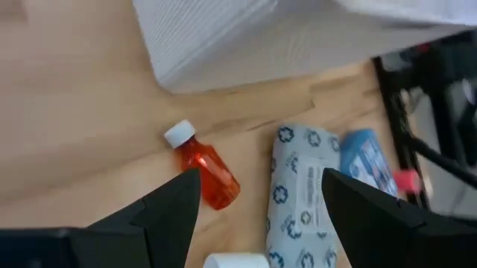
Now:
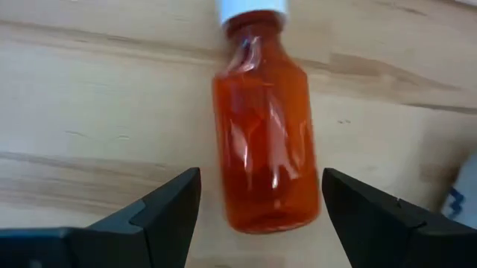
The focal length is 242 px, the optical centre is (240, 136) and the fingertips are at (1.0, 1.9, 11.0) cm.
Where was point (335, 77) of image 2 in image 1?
[217, 133]
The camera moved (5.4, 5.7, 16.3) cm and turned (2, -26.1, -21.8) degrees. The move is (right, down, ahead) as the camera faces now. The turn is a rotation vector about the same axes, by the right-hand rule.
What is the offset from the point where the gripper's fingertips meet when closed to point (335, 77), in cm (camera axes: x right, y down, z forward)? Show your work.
Match in image 1: (217, 133)
Lens distortion: small
With the camera's turn undone = (217, 133) rotated by (-2, 26.1, 21.8) degrees = (330, 155)
Disparity in y = 155 − 77 = 78 px
Pixels from centre = 155 − 136 = 19 px
Depth = (focal length × move down − pixels from centre × move ahead) / disparity = (242 × 5.7 − 19 × 16.3) / 78 = (1379.4 − 309.7) / 78 = 1069.7 / 78 = 13.7 cm
Right of the camera = (x − centre x) × depth / focal length = (335 − 240) × 13.7 / 242 = 5.4 cm
Down from the camera = (y − centre y) × depth / focal length = (77 − 136) × 13.7 / 242 = -3.3 cm
Offset = (right, down, depth) − fingertips = (5.4, -3.3, 13.7) − (1.0, 1.9, 11.0) = (4.4, -5.2, 2.7) cm
Would closing now pinch that exact spot? no
